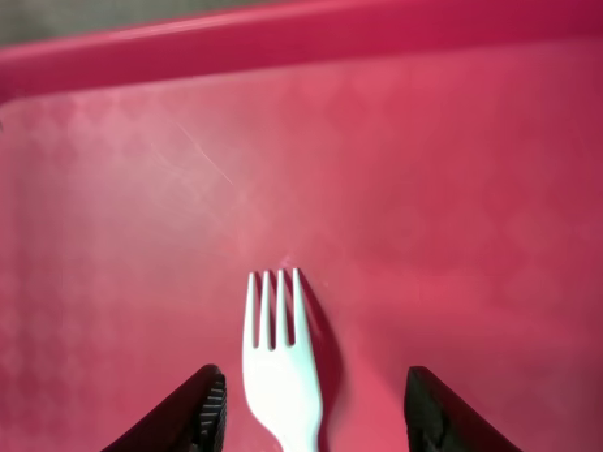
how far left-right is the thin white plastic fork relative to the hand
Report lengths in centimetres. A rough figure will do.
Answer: left 1 cm
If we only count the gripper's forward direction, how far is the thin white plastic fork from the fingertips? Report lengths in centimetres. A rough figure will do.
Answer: roughly 3 cm
